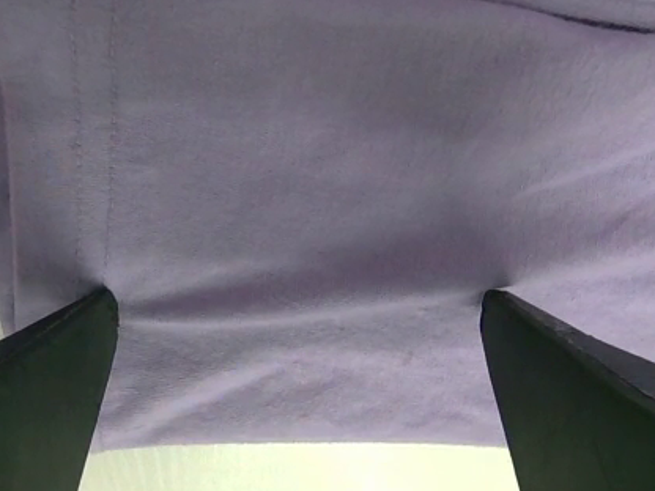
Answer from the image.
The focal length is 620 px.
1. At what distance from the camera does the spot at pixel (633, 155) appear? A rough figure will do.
0.13 m.
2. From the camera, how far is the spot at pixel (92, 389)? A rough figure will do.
0.13 m.
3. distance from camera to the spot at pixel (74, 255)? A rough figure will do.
0.13 m.
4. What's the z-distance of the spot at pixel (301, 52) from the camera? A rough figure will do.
0.11 m.
